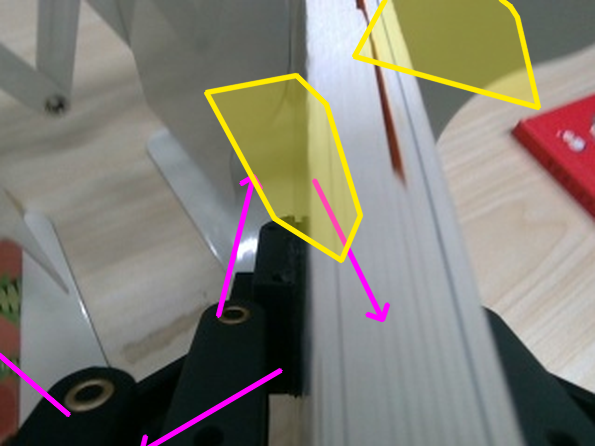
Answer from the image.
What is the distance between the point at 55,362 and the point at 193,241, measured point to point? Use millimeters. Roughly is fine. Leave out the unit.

72

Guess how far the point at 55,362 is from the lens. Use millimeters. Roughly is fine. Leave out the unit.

153

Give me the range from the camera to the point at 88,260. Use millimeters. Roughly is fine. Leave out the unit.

177

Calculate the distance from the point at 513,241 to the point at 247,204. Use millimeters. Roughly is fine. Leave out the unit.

137

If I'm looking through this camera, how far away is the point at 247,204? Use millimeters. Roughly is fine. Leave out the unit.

199

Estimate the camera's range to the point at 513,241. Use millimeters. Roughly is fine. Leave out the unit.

208

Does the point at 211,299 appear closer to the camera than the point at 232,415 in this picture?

nope

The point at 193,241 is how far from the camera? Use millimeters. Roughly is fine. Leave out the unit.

187

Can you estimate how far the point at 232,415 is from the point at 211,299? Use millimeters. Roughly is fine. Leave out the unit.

125

